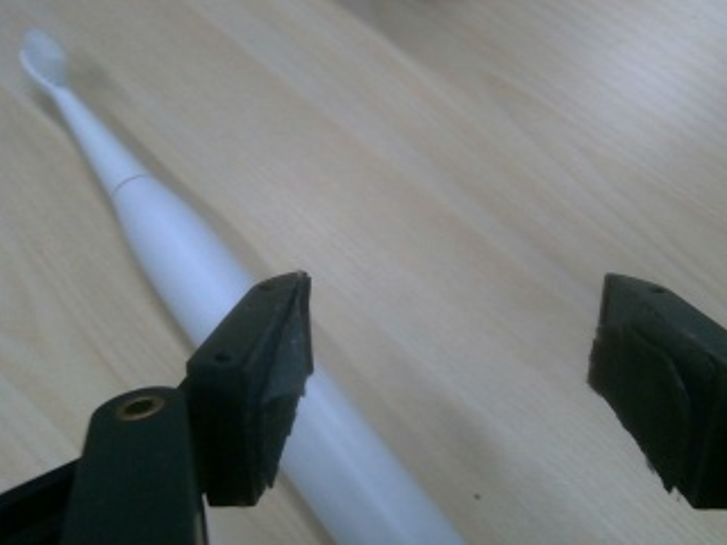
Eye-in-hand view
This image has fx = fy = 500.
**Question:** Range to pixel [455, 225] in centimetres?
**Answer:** 18.4

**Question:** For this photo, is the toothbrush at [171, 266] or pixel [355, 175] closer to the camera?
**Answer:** toothbrush at [171, 266]

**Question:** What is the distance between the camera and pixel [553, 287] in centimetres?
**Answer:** 17.4

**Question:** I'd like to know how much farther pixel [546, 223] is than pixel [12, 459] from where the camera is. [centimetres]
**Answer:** 3.1

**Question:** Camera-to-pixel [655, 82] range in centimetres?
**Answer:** 21.3

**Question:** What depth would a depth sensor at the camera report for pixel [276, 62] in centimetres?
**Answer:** 21.4

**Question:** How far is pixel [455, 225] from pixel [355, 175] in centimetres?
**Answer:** 4.3

